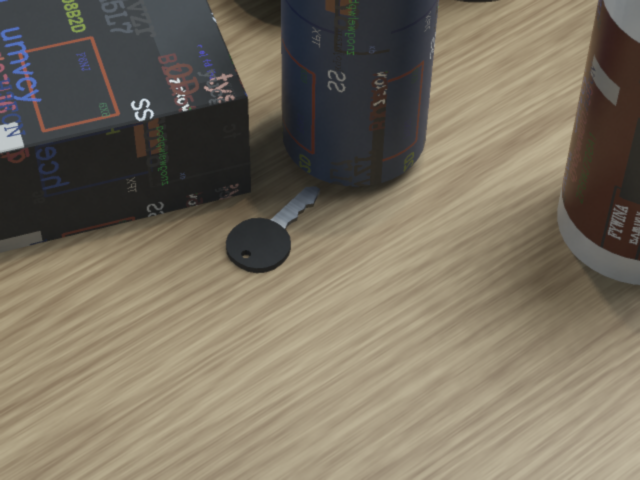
Q1. 60 inches: is the key at x=267, y=236 farther than that from the camera? Format: JSON
A1. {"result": false}

Q2. Determine whether the point at x=434, y=80 is located at a distance greater than 43 inches from the camera. Format: JSON
A2. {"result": false}

Q3. Does the point at x=141, y=118 lie farther from the camera than the point at x=440, y=53? Format: JSON
A3. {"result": false}

Q4. Find the depth of the point at x=193, y=187. (Unit: inches) Format: JSON
A4. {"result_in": 25.3}

Q5. Estimate the distance between the camera and the point at x=68, y=233. (Unit: inches) Format: JSON
A5. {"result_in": 25.2}

Q6. What's the distance to the point at x=101, y=246 from the camera position? (Unit: inches) Format: JSON
A6. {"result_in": 25.1}

Q7. please estimate depth for the point at x=223, y=45
(Unit: inches) Format: JSON
A7. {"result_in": 24.8}

Q8. What's the spatial distance between the key at x=267, y=236 and the point at x=68, y=233? (Unit: inches) Format: JSON
A8. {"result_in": 3.1}

